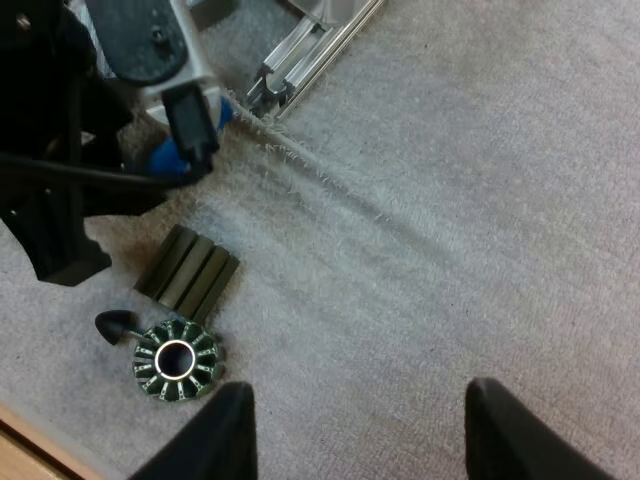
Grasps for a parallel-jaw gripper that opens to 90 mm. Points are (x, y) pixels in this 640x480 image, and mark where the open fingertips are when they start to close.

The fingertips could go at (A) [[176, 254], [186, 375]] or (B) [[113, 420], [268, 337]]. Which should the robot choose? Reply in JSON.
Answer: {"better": "B", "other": "too_narrow"}

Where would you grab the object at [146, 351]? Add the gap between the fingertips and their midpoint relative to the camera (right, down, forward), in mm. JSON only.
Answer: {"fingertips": [[119, 304], [242, 322]], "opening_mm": 65, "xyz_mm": [-78, 34, 327]}

